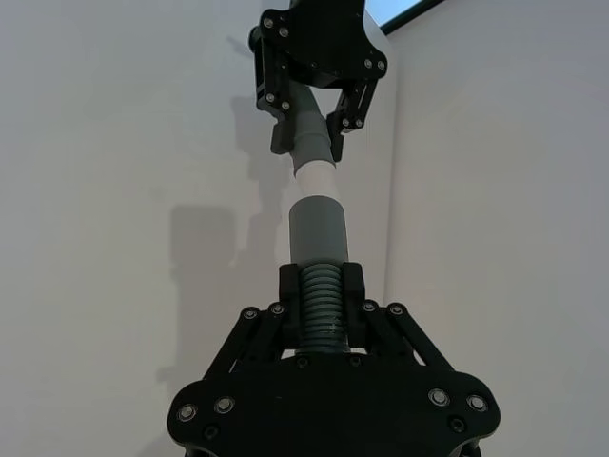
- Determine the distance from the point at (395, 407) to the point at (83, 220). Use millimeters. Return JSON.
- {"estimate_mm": 255}
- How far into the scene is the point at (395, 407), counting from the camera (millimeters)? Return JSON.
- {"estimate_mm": 108}
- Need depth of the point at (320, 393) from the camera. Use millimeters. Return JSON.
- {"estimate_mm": 112}
